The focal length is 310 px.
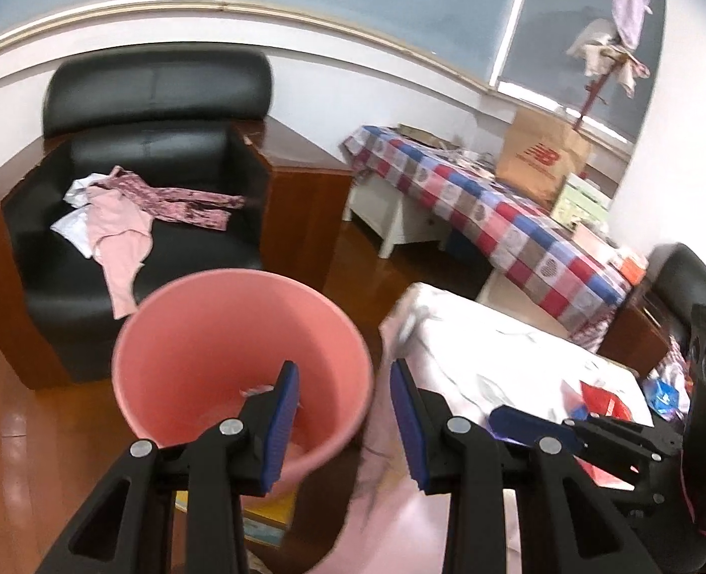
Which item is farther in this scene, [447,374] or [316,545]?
[316,545]

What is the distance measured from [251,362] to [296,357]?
6.3 centimetres

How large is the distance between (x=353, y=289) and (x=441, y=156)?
2.179ft

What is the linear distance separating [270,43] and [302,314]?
1104 millimetres

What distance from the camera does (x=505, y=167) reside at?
3.787ft

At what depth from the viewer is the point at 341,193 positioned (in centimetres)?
62.4

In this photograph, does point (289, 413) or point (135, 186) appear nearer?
point (289, 413)

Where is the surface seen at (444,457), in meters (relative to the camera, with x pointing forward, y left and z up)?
(0.071, -0.025, -0.045)

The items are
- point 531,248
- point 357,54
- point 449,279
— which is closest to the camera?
point 531,248

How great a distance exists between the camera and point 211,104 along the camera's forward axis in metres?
0.775

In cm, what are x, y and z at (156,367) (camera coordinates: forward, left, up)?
(25.5, 19.4, -7.9)

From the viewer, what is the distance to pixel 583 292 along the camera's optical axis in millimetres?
691

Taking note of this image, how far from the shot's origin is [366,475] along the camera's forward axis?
1.018 ft

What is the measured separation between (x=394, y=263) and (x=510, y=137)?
80.8 cm

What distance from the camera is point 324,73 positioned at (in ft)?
3.572

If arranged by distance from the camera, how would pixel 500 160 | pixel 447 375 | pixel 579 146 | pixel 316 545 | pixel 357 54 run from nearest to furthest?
pixel 447 375, pixel 316 545, pixel 579 146, pixel 357 54, pixel 500 160

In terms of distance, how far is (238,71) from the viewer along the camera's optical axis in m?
0.779

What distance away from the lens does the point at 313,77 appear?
1.081m

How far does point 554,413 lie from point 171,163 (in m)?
1.061

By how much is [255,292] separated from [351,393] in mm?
154

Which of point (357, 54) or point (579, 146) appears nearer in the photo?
point (579, 146)

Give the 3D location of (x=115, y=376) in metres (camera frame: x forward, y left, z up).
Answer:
(0.179, 0.182, -0.068)

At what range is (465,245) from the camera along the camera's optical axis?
5.124 ft
